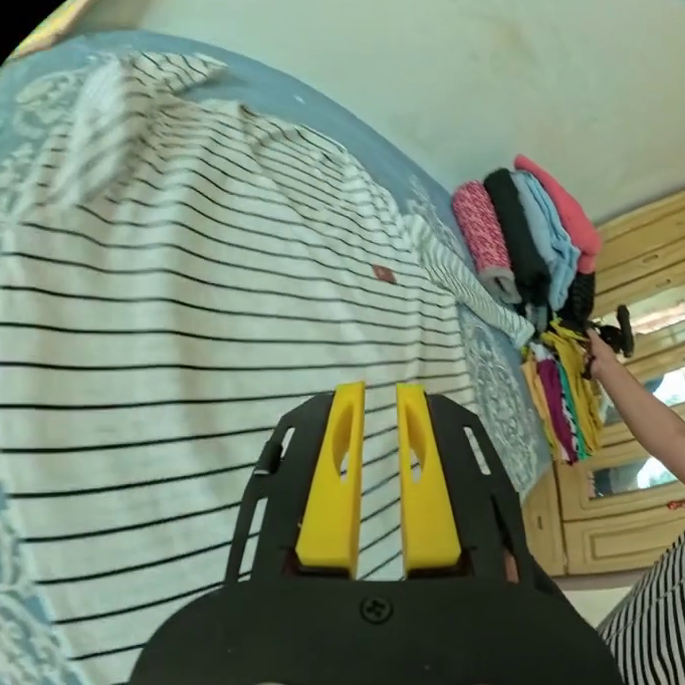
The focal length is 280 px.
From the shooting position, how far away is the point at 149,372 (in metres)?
0.161

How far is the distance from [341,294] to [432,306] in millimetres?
197

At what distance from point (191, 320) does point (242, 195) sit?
0.158 m

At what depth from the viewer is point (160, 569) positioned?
11.1 centimetres

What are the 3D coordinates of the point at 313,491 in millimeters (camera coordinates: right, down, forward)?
(-9, 41, 72)

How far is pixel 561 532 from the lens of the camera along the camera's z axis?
108.7cm

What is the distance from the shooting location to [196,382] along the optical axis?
18.1 centimetres

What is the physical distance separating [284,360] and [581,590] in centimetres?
209.2

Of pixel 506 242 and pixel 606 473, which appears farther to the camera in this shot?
pixel 606 473

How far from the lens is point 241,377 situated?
20.4cm

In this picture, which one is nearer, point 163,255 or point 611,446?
point 163,255

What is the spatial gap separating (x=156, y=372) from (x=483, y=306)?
634 millimetres

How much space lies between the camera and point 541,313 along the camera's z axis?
3.055 feet

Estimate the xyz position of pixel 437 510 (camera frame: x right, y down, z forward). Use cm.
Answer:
(2.5, 4.4, 6.3)

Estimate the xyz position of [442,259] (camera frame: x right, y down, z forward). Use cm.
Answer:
(21.1, -18.6, 58.5)

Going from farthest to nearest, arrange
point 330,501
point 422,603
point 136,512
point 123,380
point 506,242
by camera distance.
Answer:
point 506,242 > point 123,380 > point 136,512 > point 330,501 > point 422,603

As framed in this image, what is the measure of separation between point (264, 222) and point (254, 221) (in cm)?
1.2

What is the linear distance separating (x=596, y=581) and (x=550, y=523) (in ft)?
1.742

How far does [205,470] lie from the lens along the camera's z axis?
159mm

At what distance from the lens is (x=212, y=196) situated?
0.246 metres

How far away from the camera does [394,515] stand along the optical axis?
0.235 m

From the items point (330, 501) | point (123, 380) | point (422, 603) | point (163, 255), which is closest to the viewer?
point (422, 603)

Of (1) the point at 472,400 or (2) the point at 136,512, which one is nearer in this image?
(2) the point at 136,512
